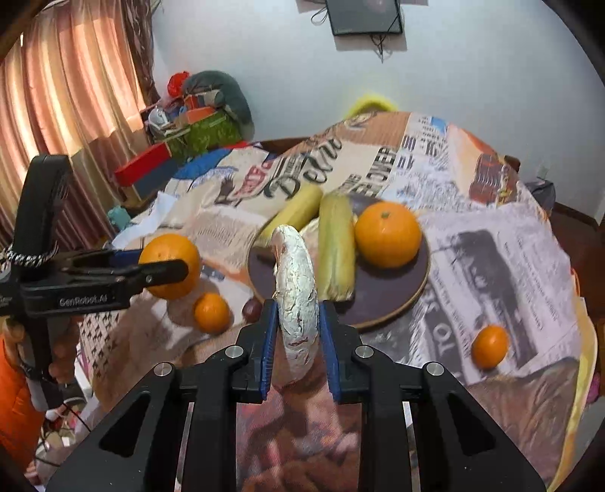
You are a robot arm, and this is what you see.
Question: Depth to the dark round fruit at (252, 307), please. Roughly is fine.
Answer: About 8 inches.

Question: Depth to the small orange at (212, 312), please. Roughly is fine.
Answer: About 7 inches.

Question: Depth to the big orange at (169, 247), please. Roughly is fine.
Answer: About 7 inches.

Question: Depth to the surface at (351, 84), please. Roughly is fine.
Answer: About 44 inches.

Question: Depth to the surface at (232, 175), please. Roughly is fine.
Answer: About 17 inches.

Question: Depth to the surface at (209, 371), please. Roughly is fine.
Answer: About 3 inches.

